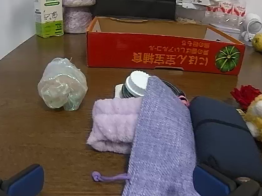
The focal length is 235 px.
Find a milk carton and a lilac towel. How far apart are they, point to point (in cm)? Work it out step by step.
Milk carton: pixel (48, 3), depth ≈ 64.9 cm
Lilac towel: pixel (110, 122), depth ≈ 22.6 cm
Offset across the image ≈ 39.8 cm
Depth offset = 64.9 − 22.6 = 42.3 cm
Total distance = √(offset across the image² + depth offset²) = √(39.8² + 42.3²) = 58.1 cm
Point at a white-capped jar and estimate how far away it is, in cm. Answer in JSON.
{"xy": [137, 84], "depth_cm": 31.3}
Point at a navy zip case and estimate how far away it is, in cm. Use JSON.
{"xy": [226, 137], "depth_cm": 20.8}
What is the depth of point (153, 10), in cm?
70.9
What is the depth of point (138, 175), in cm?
19.0
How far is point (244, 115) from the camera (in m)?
0.285
